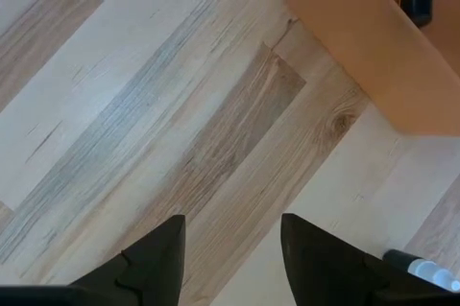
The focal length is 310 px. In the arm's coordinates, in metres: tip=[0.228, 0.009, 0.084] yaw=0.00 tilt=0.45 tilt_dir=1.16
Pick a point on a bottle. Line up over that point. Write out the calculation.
Bottle: at (422, 268)
Where the gripper would land: (197, 214)
Offset right in the picture ≈ 0.133 m
Offset up in the picture ≈ -0.033 m
Picture right, in the arm's axes = (cos(yaw), sin(yaw)) = (cos(0.00), sin(0.00)) = (1.000, 0.000)
Picture up, in the arm's axes = (-sin(yaw), cos(yaw)) = (0.000, 1.000)
Move = offset right × picture right + offset up × picture up = 0.133 × (1.000, 0.000) + (-0.033) × (0.000, 1.000) = (0.133, -0.033) m
Target = tip + move = (0.228, 0.009) + (0.133, -0.033) = (0.361, -0.024) m
Length of the move = √(0.133² + (-0.033)²) = 0.137 m
Lined up before the move (within 0.02 m)? 0.137 ≥ 0.02, so no
